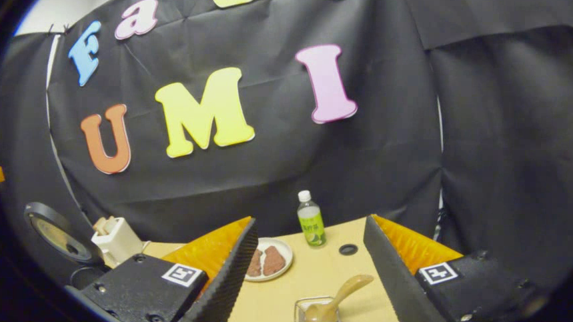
point 260,53 vs the green bottle at pixel 311,219 farther: point 260,53
point 399,203 depth from viewpoint: 84.3 cm
estimated depth of point 349,151: 78.9 cm
